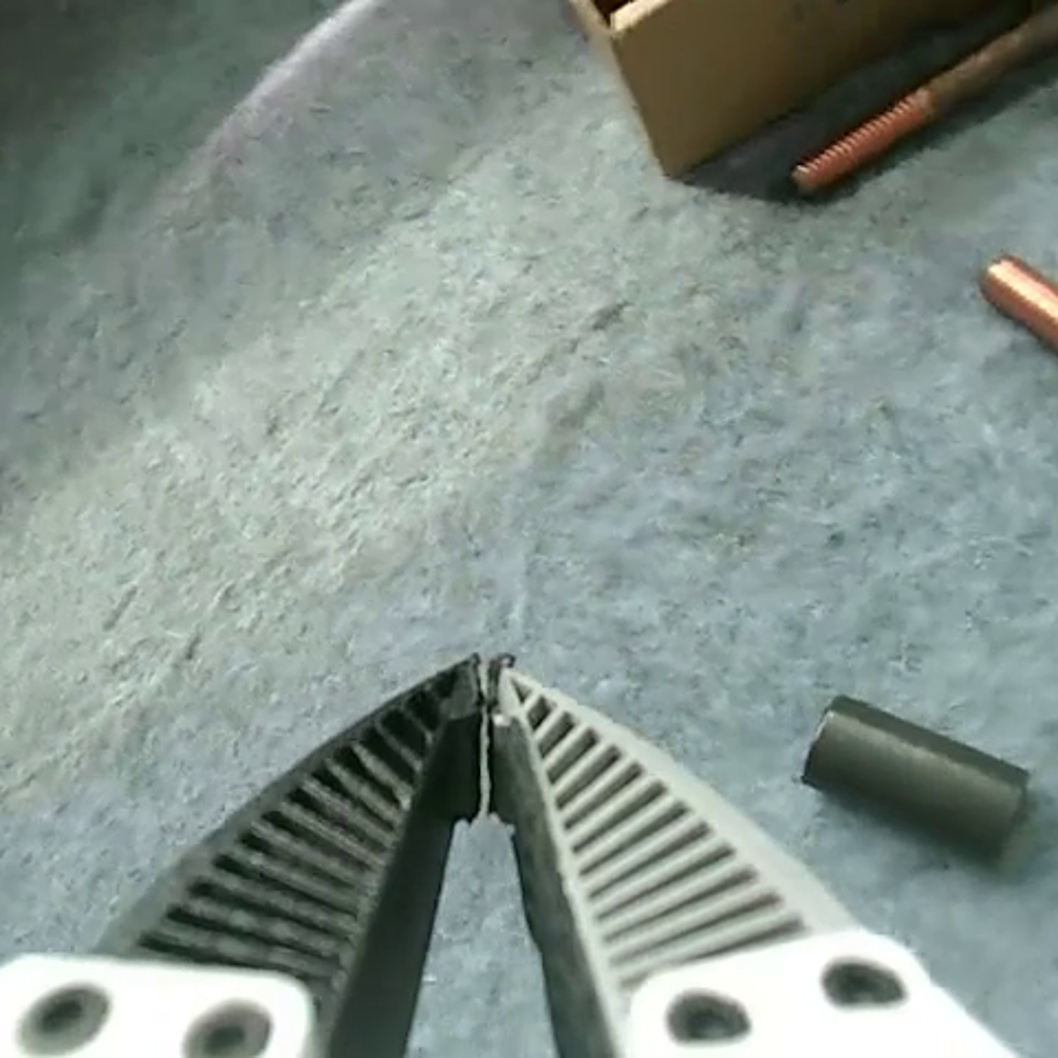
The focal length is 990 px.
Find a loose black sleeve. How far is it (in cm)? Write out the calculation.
Pixel: (915, 776)
Edges: (900, 821), (936, 736)
Size in pixels = √((936 − 900)² + (821 − 736)²) = 92 px
Real size ≈ 1.6 cm
Distance = focal length × real size ÷ size in pixels = 990 × 1.6 ÷ 92 = 17.2 cm
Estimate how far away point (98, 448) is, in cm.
27.9
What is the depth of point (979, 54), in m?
0.206
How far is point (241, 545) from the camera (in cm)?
25.2
